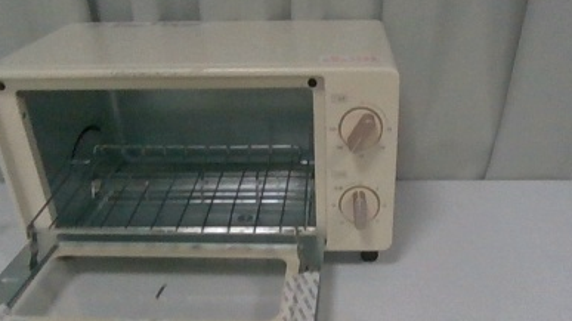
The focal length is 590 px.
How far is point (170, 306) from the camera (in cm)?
51.7
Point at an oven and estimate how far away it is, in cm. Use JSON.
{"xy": [188, 163], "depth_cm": 69.2}
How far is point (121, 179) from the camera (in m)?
0.664
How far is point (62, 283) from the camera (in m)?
0.541
